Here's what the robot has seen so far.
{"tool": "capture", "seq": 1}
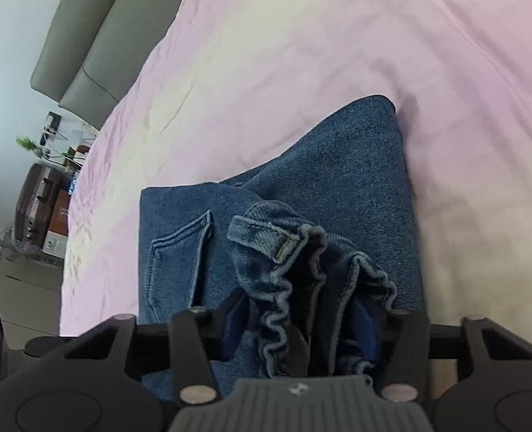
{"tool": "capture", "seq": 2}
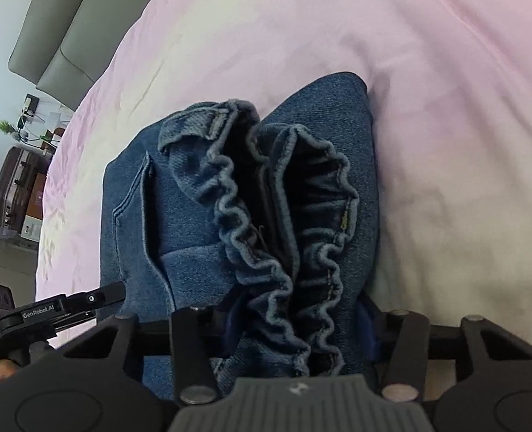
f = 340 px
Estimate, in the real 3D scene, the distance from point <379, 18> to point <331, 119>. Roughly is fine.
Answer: about 104 millimetres
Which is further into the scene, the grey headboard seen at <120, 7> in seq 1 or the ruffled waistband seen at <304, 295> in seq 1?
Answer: the grey headboard
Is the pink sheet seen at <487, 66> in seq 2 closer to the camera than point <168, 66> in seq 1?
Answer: yes
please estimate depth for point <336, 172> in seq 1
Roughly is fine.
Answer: about 182 millimetres
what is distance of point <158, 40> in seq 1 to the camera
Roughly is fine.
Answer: about 1138 millimetres
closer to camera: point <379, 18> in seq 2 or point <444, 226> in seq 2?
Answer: point <444, 226> in seq 2
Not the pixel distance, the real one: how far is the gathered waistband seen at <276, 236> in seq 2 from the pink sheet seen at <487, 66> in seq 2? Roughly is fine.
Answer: about 138 millimetres
